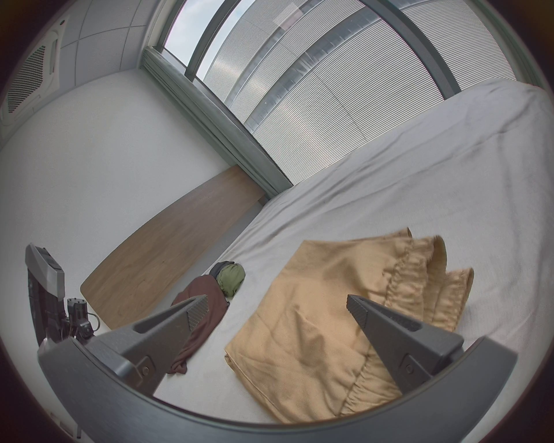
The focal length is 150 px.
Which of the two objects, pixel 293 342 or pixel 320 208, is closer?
pixel 293 342

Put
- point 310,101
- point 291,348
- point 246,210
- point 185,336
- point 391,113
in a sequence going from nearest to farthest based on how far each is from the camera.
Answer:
point 185,336, point 291,348, point 391,113, point 310,101, point 246,210

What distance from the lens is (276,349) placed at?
0.384ft

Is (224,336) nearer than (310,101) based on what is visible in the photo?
Yes

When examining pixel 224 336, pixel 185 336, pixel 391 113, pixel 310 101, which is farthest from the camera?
pixel 310 101

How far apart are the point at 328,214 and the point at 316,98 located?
0.93 metres

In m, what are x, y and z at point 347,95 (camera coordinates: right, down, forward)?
(0.453, -0.802, 0.721)

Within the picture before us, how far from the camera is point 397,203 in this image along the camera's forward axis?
0.727ft

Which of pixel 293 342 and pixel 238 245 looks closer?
pixel 293 342

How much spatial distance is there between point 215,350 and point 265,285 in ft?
0.60

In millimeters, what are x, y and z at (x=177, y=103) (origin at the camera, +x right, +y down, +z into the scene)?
(-1018, -1207, 1104)

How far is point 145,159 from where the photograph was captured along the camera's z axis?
34.00 inches

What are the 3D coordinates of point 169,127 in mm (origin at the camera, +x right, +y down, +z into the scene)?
(-984, -861, 1050)

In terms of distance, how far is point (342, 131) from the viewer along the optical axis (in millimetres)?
873

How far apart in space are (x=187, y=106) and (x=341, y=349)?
1.79 m

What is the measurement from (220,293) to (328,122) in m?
1.14

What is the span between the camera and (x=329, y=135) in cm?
93.2

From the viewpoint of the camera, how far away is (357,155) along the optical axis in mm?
654

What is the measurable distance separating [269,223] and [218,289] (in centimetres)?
38.6

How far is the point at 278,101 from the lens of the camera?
93.4cm

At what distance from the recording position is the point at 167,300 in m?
0.67

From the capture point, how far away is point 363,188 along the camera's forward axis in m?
0.36

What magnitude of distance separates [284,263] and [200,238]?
767 millimetres
